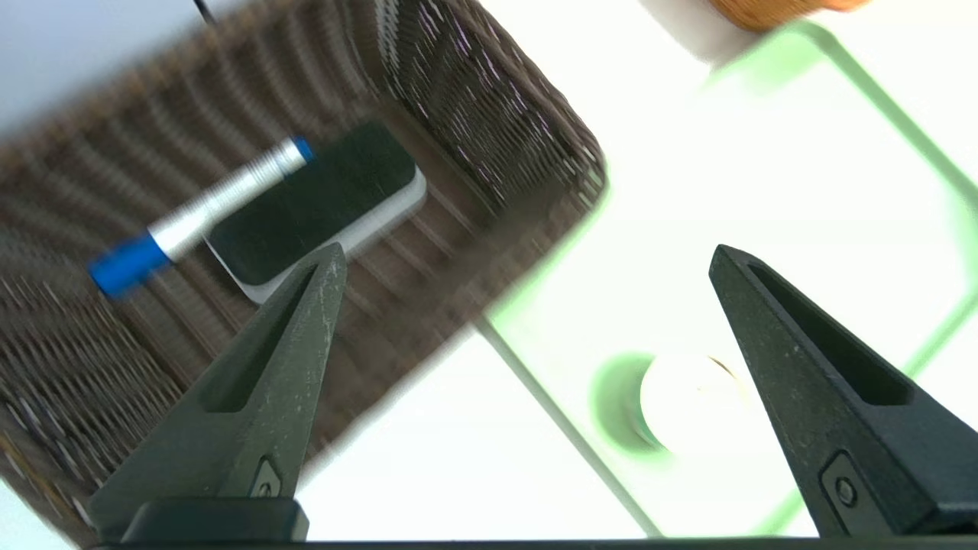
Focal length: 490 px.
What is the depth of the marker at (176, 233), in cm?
28.3
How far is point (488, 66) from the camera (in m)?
0.269
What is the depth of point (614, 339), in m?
0.345
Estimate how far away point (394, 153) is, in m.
0.301
